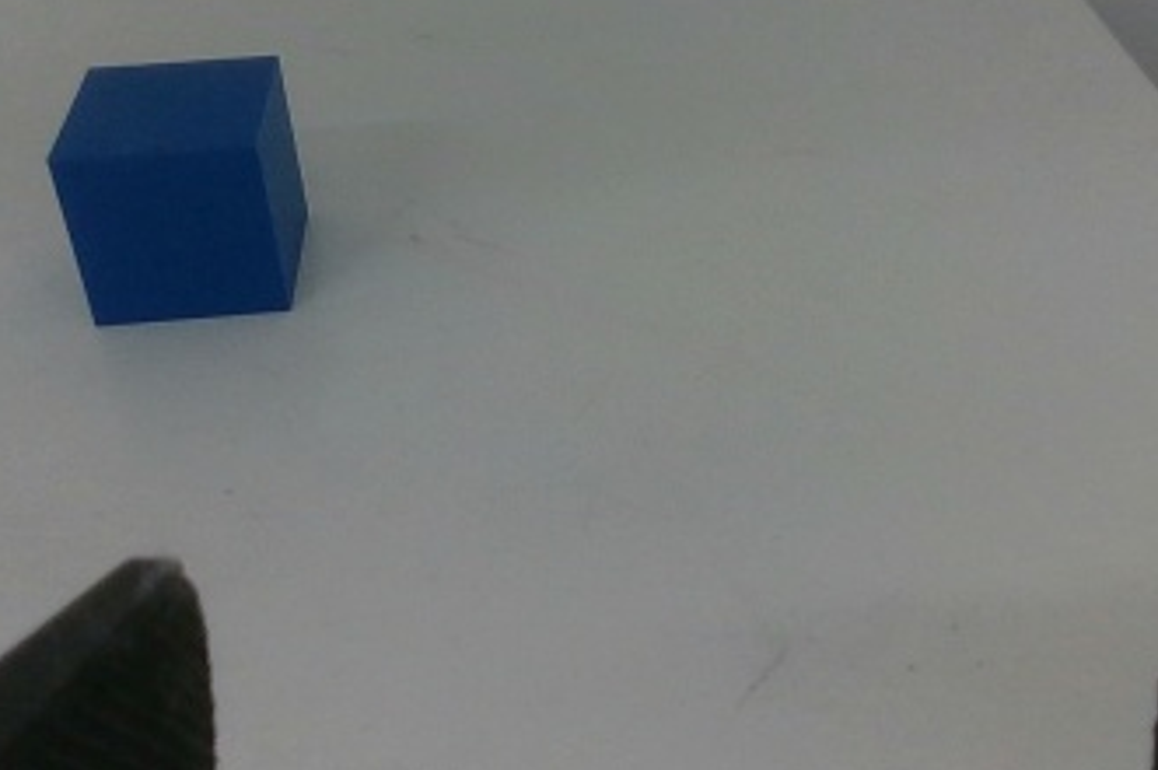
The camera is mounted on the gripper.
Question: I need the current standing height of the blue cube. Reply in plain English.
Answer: In this pose, the height of the blue cube is 5.1cm.

